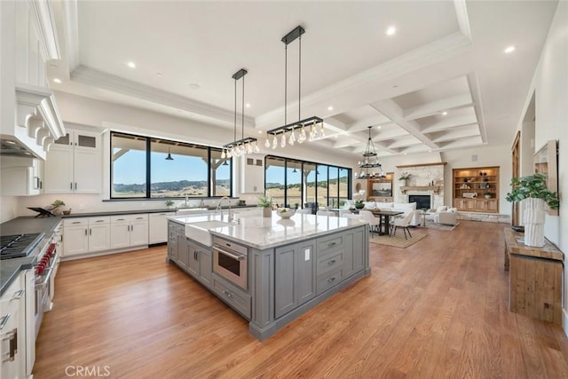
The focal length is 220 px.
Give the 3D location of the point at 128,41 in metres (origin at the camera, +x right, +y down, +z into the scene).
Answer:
(-2.08, -1.97, 2.96)

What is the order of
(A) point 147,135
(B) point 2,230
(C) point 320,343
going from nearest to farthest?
(C) point 320,343, (B) point 2,230, (A) point 147,135

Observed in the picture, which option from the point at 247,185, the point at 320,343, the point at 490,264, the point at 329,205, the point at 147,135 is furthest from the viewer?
the point at 329,205

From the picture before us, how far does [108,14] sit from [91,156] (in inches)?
120

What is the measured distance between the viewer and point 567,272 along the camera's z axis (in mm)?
2109

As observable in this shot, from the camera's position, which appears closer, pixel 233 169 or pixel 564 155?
pixel 564 155

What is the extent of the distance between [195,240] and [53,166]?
340cm

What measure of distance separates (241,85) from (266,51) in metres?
1.15

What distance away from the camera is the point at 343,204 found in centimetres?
1180

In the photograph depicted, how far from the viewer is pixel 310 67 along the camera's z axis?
356cm

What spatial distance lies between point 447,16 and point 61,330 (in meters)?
5.18

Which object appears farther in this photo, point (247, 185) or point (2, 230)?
point (247, 185)

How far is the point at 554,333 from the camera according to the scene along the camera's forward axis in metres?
2.12

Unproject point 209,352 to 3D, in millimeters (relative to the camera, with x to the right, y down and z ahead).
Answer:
(-633, 1379, 1877)

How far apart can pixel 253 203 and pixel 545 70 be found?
257 inches

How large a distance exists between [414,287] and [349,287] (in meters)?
0.92

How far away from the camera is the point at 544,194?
2.33 meters

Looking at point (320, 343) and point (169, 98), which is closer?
point (320, 343)

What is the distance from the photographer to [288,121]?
222 inches

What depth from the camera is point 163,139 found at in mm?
5699

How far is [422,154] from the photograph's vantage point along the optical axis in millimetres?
11406

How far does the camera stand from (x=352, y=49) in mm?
3080

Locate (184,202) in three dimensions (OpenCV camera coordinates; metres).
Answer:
(-2.63, 0.35, 5.86)
